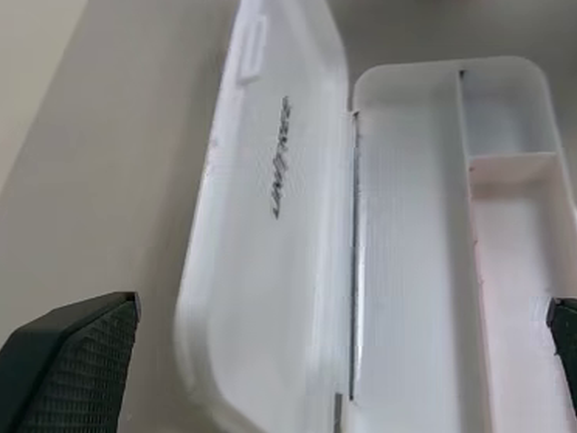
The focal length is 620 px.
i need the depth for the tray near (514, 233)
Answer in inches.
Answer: Around 10.5 inches.
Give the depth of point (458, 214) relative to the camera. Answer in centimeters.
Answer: Roughly 27.1 centimeters.
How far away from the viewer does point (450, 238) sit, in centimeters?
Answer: Depth: 26.5 centimeters.
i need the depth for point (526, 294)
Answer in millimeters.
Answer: Somewhere near 249 millimeters.
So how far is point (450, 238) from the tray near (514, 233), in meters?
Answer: I get 0.028 meters.
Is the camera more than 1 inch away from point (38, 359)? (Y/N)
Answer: Y
